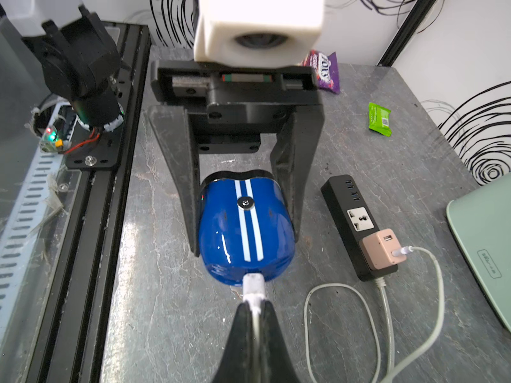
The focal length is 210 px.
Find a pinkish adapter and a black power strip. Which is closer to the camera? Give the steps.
Pinkish adapter: at (379, 249), depth ≈ 27.6 cm
Black power strip: at (352, 215), depth ≈ 34.0 cm
Compare the depths: 27.6 < 34.0
Closer to the camera: pinkish adapter
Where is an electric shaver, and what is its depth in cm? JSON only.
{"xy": [245, 228], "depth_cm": 11.3}
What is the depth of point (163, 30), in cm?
55.8
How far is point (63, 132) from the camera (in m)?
0.342
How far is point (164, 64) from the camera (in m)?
0.122
